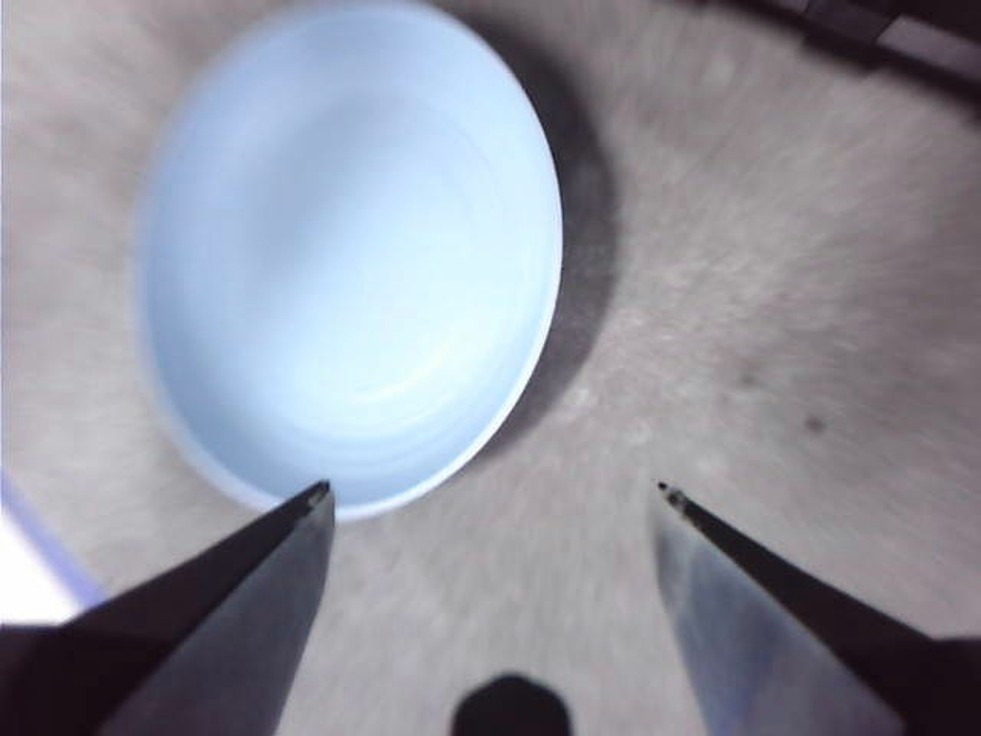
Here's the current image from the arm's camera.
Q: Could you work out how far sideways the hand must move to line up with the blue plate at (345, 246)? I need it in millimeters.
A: Left 66 mm.
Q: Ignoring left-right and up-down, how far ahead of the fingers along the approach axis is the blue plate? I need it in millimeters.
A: 175 mm.
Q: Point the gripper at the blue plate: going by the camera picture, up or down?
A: Up.
